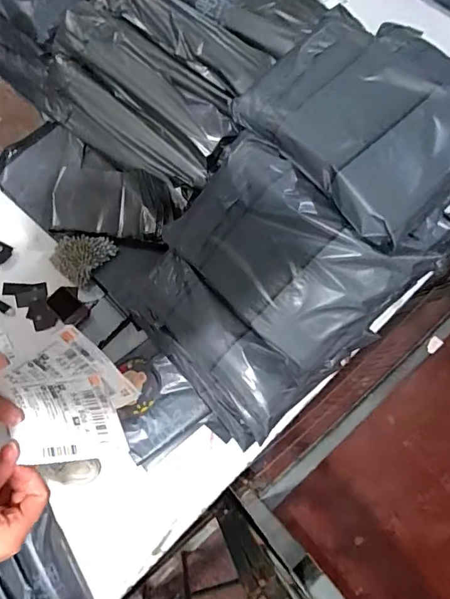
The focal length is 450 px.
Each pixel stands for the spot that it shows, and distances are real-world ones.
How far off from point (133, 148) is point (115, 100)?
13.8cm

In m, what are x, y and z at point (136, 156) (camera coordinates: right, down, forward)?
(-0.260, -0.417, 1.279)

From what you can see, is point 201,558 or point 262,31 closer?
point 262,31

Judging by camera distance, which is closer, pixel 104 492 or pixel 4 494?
pixel 4 494

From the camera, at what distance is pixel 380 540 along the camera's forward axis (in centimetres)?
168.5

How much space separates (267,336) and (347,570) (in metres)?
1.155

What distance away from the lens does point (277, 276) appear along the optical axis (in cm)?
90.2

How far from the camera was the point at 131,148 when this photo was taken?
4.172 ft

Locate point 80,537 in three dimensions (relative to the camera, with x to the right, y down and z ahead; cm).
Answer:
(-38.0, 61.7, 115.6)

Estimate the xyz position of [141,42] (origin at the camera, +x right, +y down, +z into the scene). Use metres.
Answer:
(-0.237, -0.724, 1.232)

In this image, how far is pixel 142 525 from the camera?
1.194 meters

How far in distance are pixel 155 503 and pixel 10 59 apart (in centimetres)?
170.5

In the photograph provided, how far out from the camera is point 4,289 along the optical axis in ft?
4.182

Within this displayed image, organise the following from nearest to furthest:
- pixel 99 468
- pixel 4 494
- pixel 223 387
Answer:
pixel 4 494 < pixel 223 387 < pixel 99 468

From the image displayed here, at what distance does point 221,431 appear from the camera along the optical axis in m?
1.259

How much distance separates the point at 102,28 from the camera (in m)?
1.211

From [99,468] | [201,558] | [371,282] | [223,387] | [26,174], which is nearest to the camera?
[371,282]

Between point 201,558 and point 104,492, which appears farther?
point 201,558

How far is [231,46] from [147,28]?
0.802 ft

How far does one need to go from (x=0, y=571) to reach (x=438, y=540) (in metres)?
1.500

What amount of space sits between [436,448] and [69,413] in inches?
71.08

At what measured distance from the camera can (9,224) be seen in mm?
1277

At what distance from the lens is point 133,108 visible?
1234mm
